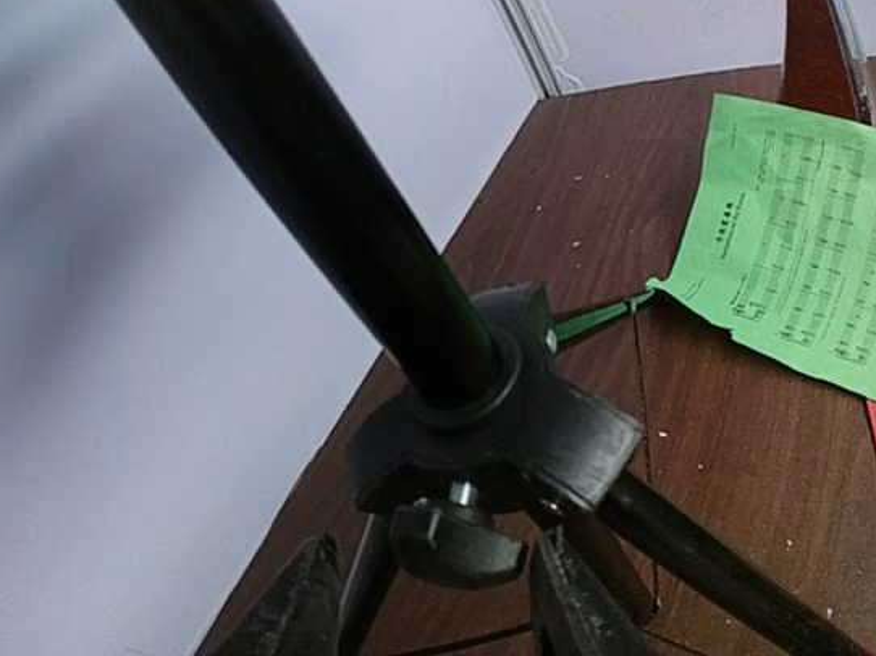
The end effector reaches the tripod leg at (634, 509) with its fingertips after moving 1.6 in to the right, 0.1 in up and 0.3 in forward.
The lateral correction needed for the green sheet at (804, 256) is to the right.
Moving straight along its axis, the tool tip reaches the level of the green sheet at (804, 256) after 10.2 in.
